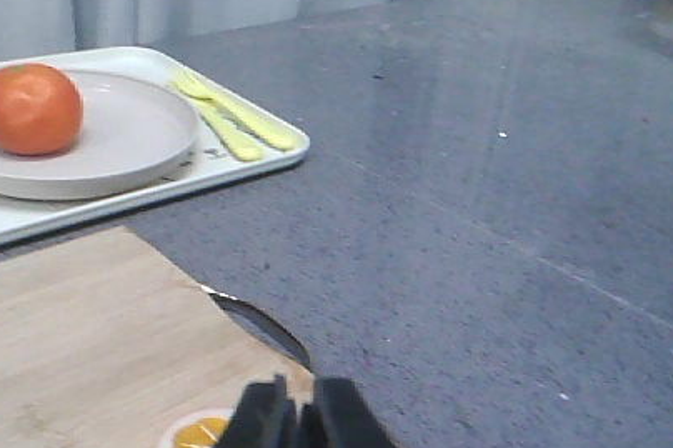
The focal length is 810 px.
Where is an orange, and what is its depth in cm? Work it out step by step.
Pixel: (27, 105)
Opposite edges: (29, 64), (29, 154)
Span in pixels = 154 - 64 = 90 px
True span ~ 6.1 cm
Depth = focal length * true span / span in pixels = 810 * 6.1 / 90 = 54.9 cm
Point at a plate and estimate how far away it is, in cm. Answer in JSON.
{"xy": [139, 127], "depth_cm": 64.5}
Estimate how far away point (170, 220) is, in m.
0.536
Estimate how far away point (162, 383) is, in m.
0.375
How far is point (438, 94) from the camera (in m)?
0.791
